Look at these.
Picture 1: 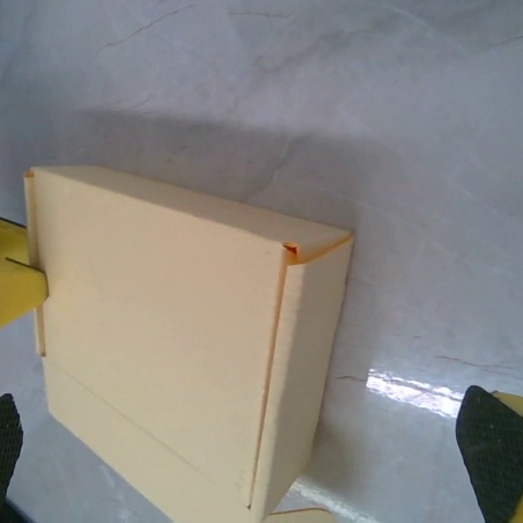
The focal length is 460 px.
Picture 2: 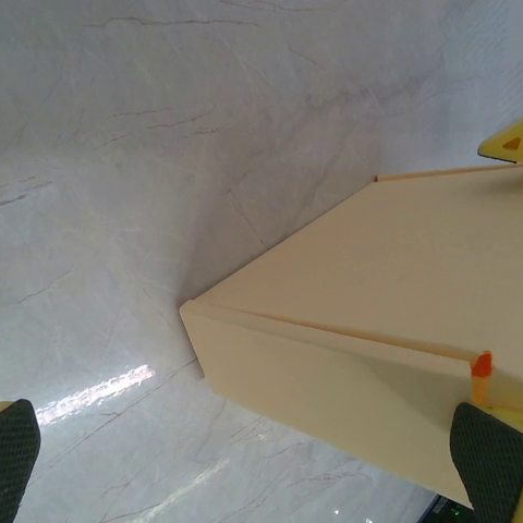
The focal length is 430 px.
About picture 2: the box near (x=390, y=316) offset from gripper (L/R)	Right by 1.5 inches
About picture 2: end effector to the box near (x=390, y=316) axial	1.2 inches
